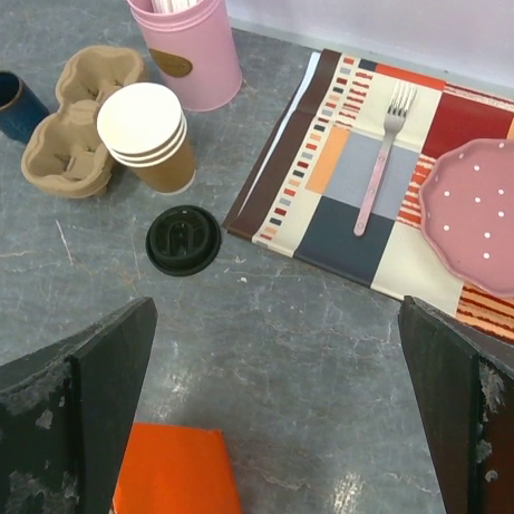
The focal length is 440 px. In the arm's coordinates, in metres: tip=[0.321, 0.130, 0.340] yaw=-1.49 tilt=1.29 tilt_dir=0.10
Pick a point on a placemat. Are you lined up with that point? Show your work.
Placemat: at (298, 204)
Where the gripper would land if lowered vertically: (306, 396)
Error right in the picture: about -0.002 m
Error up in the picture: about 0.220 m
Picture right, in the arm's axes = (cos(yaw), sin(yaw)) = (cos(-1.49), sin(-1.49)) = (0.081, -0.997)
Picture up, in the arm's axes = (-sin(yaw), cos(yaw)) = (0.997, 0.081)
Move = error right * picture right + error up * picture up = -0.002 * (0.081, -0.997) + 0.220 * (0.997, 0.081) = (0.219, 0.020) m
Goal = tip + move = (0.321, 0.130) + (0.219, 0.020) = (0.540, 0.150) m
Length of the move = sqrt(0.219^2 + 0.020^2) = 0.220 m
Lined up (within 0.02 m)? 0.220 >= 0.02, so no
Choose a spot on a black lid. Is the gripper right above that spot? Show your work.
Black lid: at (184, 240)
Where the gripper would land if lowered vertically: (306, 396)
Error right in the picture: about -0.135 m
Error up in the picture: about 0.173 m
Picture right, in the arm's axes = (cos(yaw), sin(yaw)) = (cos(-1.49), sin(-1.49)) = (0.081, -0.997)
Picture up, in the arm's axes = (-sin(yaw), cos(yaw)) = (0.997, 0.081)
Move = error right * picture right + error up * picture up = -0.135 * (0.081, -0.997) + 0.173 * (0.997, 0.081) = (0.162, 0.149) m
Goal = tip + move = (0.321, 0.130) + (0.162, 0.149) = (0.483, 0.279) m
Length of the move = sqrt(0.162^2 + 0.149^2) = 0.220 m
Lined up (within 0.02 m)? 0.220 >= 0.02, so no
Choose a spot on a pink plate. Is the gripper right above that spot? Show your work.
Pink plate: at (513, 223)
Where the gripper would land if lowered vertically: (306, 396)
Error right in the picture: about 0.239 m
Error up in the picture: about 0.178 m
Picture right, in the arm's axes = (cos(yaw), sin(yaw)) = (cos(-1.49), sin(-1.49)) = (0.081, -0.997)
Picture up, in the arm's axes = (-sin(yaw), cos(yaw)) = (0.997, 0.081)
Move = error right * picture right + error up * picture up = 0.239 * (0.081, -0.997) + 0.178 * (0.997, 0.081) = (0.197, -0.224) m
Goal = tip + move = (0.321, 0.130) + (0.197, -0.224) = (0.518, -0.094) m
Length of the move = sqrt(0.197^2 + (-0.224)^2) = 0.298 m
Lined up (within 0.02 m)? 0.298 >= 0.02, so no
